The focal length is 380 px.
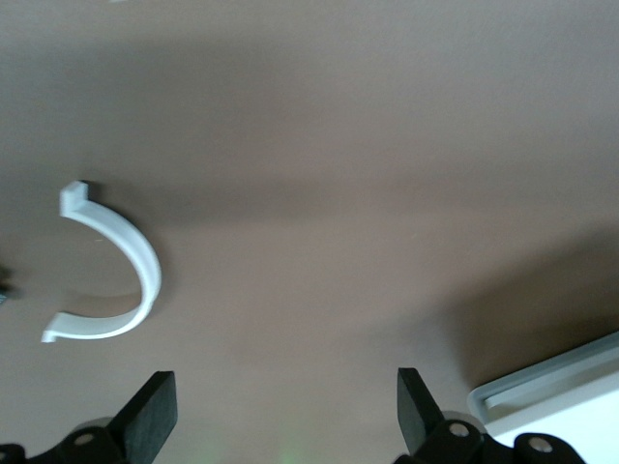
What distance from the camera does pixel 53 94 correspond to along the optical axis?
29.4 cm

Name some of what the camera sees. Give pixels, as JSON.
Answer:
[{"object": "white C-shaped ring", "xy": [135, 257]}]

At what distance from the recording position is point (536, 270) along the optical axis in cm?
39.4

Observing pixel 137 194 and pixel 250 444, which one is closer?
pixel 137 194

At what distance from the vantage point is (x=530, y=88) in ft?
0.98

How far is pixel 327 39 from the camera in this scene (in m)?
0.28

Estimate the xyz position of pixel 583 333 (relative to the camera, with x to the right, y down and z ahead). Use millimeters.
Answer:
(325, 117, 445)

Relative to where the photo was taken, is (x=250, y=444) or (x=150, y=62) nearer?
(x=150, y=62)

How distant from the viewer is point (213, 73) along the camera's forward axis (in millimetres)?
289

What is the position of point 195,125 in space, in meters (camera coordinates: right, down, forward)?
(-0.096, -0.092, 0.309)

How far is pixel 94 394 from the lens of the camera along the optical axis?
19.05 inches

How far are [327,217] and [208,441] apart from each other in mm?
403

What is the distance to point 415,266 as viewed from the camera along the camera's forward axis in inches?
15.27

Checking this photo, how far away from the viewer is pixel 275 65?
28.7 centimetres

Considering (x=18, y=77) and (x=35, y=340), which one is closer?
(x=18, y=77)

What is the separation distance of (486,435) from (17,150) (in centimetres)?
38.9

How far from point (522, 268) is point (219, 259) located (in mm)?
316

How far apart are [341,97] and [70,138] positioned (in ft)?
0.75
